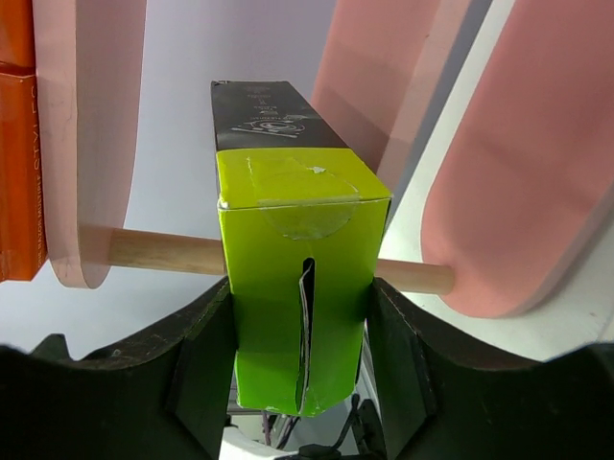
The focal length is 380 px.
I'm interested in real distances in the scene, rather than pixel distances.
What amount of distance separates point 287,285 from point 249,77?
1.301ft

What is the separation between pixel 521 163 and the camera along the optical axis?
320 mm

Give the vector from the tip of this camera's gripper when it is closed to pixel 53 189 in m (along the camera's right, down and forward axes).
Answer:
(-0.120, -0.038, 0.034)

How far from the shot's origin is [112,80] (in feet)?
0.745

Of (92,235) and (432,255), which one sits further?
(432,255)

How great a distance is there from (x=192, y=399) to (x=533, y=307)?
1.072 ft

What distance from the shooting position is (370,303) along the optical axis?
0.414 ft

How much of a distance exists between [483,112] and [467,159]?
0.047 m

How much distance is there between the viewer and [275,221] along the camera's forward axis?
108 mm

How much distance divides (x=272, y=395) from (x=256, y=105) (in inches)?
5.24

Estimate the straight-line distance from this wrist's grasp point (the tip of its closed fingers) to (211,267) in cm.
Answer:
18.0

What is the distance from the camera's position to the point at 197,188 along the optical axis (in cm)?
52.4

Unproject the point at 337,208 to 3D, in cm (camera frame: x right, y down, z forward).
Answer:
(0.9, -0.6, 11.0)

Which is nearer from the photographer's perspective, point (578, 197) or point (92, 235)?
point (92, 235)

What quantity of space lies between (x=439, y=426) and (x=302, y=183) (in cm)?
7.5

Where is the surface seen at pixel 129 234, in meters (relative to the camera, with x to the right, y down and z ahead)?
(-0.140, 0.004, 0.300)

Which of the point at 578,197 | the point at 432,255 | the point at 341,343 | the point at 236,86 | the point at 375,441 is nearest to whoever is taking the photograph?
the point at 341,343

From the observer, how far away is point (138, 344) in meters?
0.079

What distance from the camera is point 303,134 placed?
0.154 metres

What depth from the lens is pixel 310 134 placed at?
154mm

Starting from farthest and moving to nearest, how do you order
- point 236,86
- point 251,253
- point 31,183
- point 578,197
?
1. point 578,197
2. point 236,86
3. point 31,183
4. point 251,253

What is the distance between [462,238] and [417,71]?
0.754 feet

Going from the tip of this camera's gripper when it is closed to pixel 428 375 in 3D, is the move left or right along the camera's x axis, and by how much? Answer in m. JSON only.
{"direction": "right", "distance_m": 0.023}

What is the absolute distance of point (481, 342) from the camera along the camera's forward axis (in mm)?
78

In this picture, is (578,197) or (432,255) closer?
(578,197)

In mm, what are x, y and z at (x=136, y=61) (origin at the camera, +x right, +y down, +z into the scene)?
(-132, -131, 294)

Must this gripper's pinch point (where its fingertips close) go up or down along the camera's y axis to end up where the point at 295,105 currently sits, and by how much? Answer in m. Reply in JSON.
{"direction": "up", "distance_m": 0.080}
